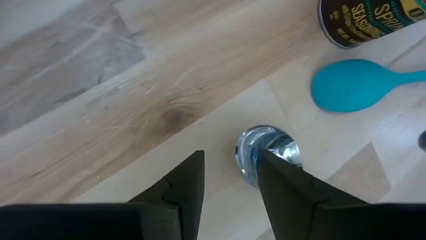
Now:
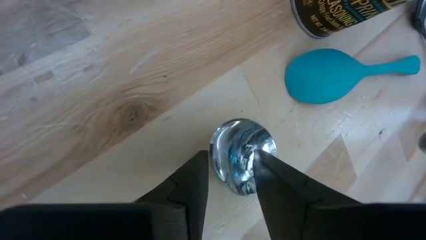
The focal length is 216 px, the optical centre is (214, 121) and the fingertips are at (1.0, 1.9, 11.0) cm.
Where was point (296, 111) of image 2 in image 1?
[322, 119]
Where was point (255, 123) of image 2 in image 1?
[277, 129]
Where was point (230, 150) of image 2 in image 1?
[252, 153]
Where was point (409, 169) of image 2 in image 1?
out of view
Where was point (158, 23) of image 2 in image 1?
[196, 44]
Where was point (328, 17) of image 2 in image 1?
[354, 30]
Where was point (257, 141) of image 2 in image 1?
[278, 146]
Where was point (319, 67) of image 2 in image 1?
[345, 77]
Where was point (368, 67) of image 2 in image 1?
[402, 76]
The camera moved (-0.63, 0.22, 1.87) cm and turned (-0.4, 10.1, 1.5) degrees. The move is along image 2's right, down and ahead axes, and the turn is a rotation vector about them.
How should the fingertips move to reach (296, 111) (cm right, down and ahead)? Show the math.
In image 1: (322, 119)
Lens distortion: small
Without the rotation = (322, 119) rotated by (0.4, -10.1, -1.5) degrees = (278, 116)
Disparity in x = 278 - 296 = -18 px
Pixels from centre = 278 - 214 = 64 px
Depth = (focal length × move right - pixels from centre × move ahead) / disparity = (216 × (-0.63) - 64 × 1.87) / (-18) = (-136.08 - 119.68) / (-18) = -255.76 / (-18) = 14.2 cm
Right of the camera = (x - centre x) × depth / focal length = (296 - 214) × 14.2 / 216 = 5.4 cm
Down from the camera = (y - centre y) × depth / focal length = (111 - 121) × 14.2 / 216 = -0.7 cm
Offset = (right, down, depth) - fingertips = (5.4, -0.7, 14.2) - (1.0, 1.9, 11.0) = (4.4, -2.6, 3.2) cm
Between the fingers? no
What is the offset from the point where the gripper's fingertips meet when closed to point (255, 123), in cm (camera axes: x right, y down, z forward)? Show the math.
In image 1: (277, 129)
Lens distortion: small, but the point shifts too little to triangulate reliably
Depth by eye ≈ 11.7 cm
Right of the camera = (x - centre x) × depth / focal length = (255 - 214) × 11.7 / 216 = 2.2 cm
Down from the camera = (y - centre y) × depth / focal length = (123 - 121) × 11.7 / 216 = 0.1 cm
Offset = (right, down, depth) - fingertips = (2.2, 0.1, 11.7) - (1.0, 1.9, 11.0) = (1.2, -1.8, 0.7) cm
Between the fingers? maybe
